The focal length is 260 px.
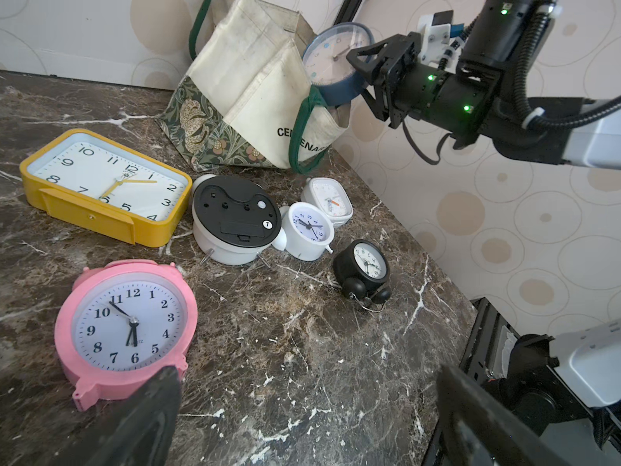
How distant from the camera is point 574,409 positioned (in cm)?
29.1

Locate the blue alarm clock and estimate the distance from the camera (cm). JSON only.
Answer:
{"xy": [336, 51], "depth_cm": 41.8}

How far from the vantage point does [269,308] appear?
34.1cm

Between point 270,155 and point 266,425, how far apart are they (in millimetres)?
359

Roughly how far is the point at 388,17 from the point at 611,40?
16.56 inches

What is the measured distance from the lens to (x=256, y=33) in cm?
36.9

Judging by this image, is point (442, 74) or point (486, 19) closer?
point (486, 19)

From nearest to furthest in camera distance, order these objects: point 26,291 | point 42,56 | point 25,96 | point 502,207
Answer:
point 26,291
point 25,96
point 42,56
point 502,207

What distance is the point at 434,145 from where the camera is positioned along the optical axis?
25.12 inches

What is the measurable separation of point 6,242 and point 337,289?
38.5 cm

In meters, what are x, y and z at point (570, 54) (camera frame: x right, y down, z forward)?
(0.463, -0.298, 0.466)

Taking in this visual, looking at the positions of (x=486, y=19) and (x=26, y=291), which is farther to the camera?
(x=486, y=19)

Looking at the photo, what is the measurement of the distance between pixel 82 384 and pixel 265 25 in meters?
0.425

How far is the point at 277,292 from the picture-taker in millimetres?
363

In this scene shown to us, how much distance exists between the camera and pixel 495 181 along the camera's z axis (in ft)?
1.897

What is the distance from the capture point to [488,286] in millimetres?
635

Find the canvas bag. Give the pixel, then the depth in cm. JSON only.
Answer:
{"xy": [262, 80], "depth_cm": 37.9}

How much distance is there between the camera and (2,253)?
24.0 centimetres

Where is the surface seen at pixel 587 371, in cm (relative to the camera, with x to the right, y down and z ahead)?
(29.6, 13.8, 28.0)
